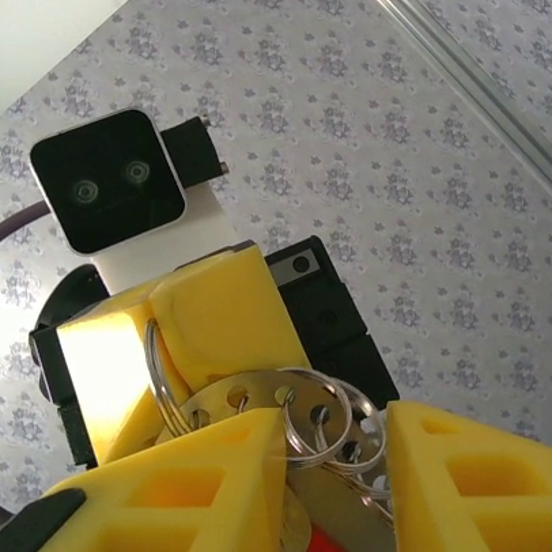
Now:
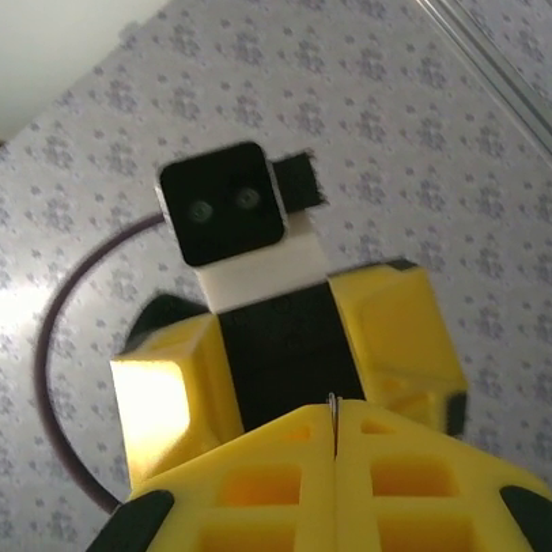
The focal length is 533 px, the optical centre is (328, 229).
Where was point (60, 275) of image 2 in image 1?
[19, 290]
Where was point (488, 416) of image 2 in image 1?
[469, 408]
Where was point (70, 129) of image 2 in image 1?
[25, 138]
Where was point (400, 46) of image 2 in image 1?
[360, 42]
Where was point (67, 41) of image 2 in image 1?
[23, 63]
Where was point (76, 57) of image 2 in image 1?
[33, 79]
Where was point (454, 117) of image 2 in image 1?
[417, 110]
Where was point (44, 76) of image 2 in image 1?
[0, 100]
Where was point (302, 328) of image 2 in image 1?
moved
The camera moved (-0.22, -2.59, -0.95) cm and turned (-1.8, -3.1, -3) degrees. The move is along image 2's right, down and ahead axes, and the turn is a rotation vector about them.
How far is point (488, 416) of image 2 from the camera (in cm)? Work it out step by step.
Same point in image 1: (469, 408)
Lens distortion: small
Corrected for the turn = (469, 408) rotated by (1.8, 3.1, 3) degrees = (489, 400)
Parallax in y = 400 - 416 = -16 px
Pixels from centre = 400 - 229 = 171 px
Depth = (focal length × move down - pixels from centre × move ahead) / parallax = (533 × (-2.59) - 171 × (-0.95)) / (-16) = (-1380.47 - (-162.45)) / (-16) = -1218.02 / (-16) = 76.1 cm
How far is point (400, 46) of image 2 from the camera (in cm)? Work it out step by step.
Same point in image 1: (360, 42)
Lens distortion: small
Corrected for the turn = (360, 42) rotated by (1.8, 3.1, 3) degrees = (400, 25)
Parallax in y = 25 - 46 = -21 px
Pixels from centre = 25 - 229 = -204 px
Depth = (focal length × move down - pixels from centre × move ahead) / parallax = (533 × (-2.59) - (-204) × (-0.95)) / (-21) = (-1380.47 - 193.8) / (-21) = -1574.27 / (-21) = 75.0 cm
